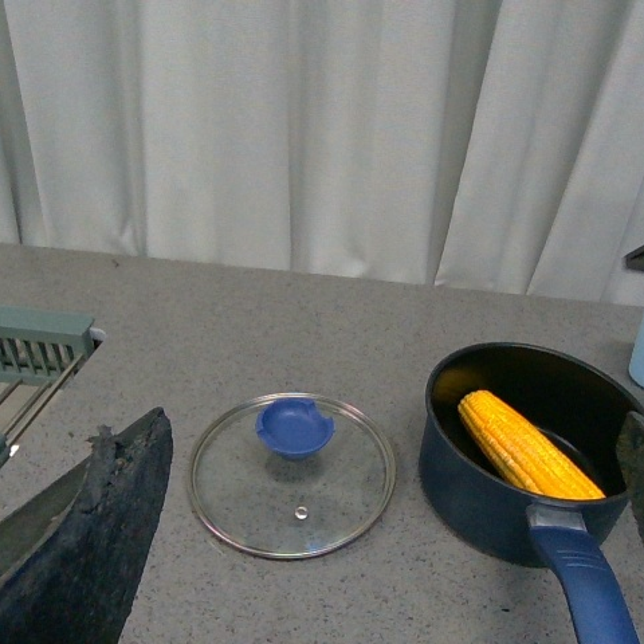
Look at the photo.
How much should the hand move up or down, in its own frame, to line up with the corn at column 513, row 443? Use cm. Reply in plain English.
Move the gripper 20.9 cm down.
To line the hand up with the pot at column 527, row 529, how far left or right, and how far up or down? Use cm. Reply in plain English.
10.6 cm right and 20.6 cm down, roughly.
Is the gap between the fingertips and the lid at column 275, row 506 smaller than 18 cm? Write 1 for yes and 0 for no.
0
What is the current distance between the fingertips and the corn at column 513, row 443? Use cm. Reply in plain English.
33.3 cm.
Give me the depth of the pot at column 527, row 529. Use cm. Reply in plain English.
Somewhere near 33.2 cm.
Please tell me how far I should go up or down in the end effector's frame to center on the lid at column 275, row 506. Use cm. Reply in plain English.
It's 25.8 cm down.
